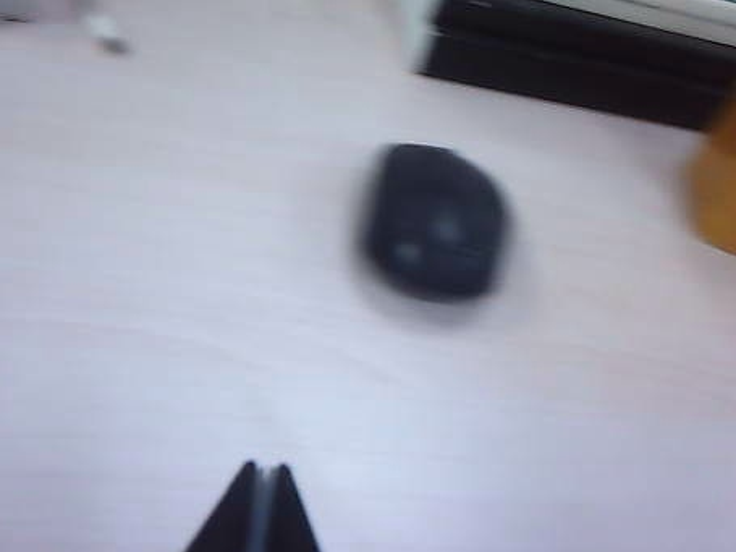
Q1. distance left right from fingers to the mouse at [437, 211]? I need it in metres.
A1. right: 0.05

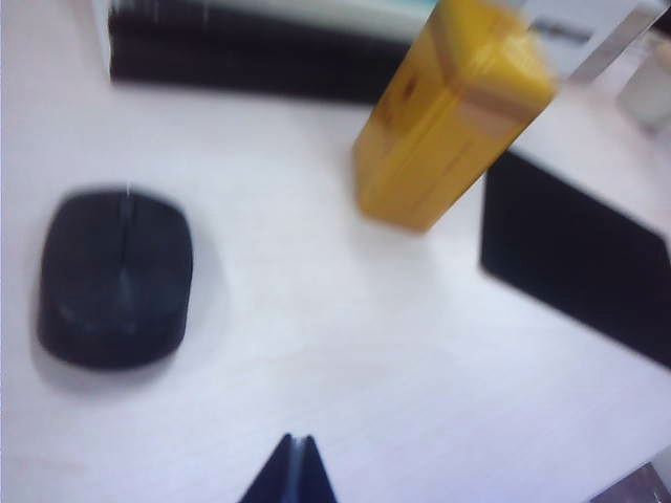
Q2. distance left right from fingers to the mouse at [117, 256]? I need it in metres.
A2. left: 0.09

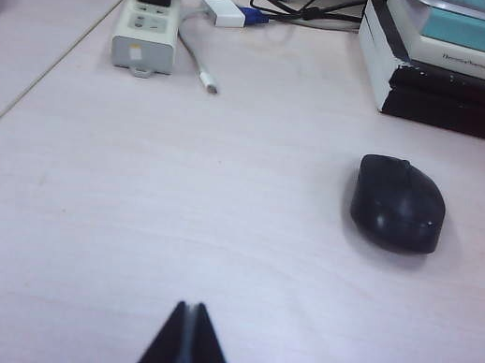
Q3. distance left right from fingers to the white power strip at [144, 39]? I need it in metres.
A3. left: 0.07

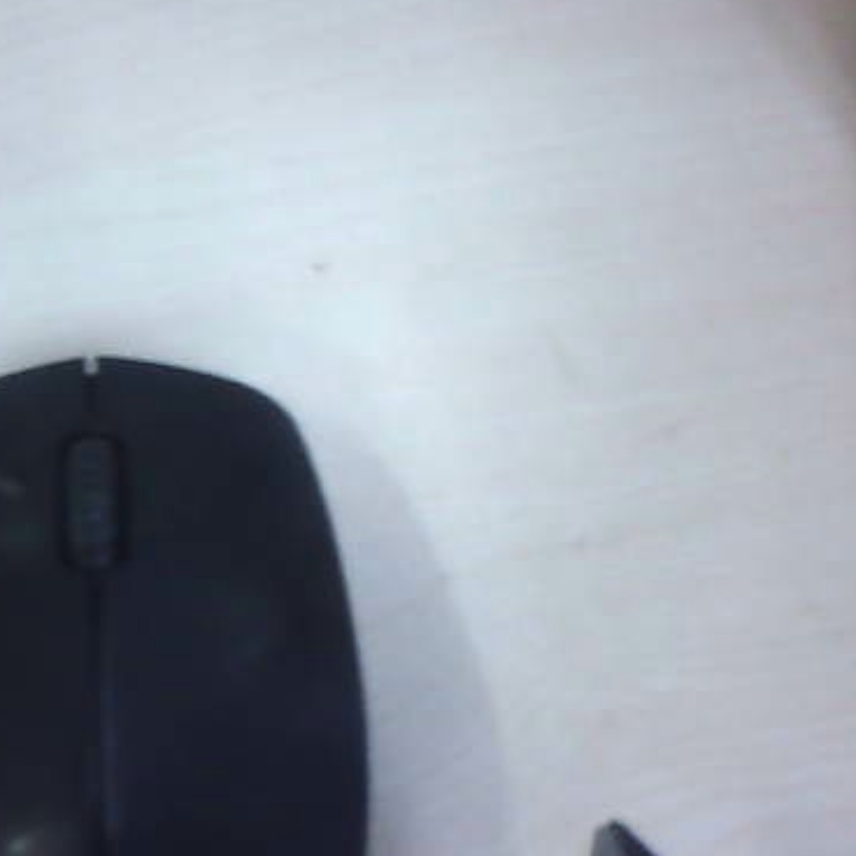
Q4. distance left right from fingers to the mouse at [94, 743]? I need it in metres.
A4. left: 0.01

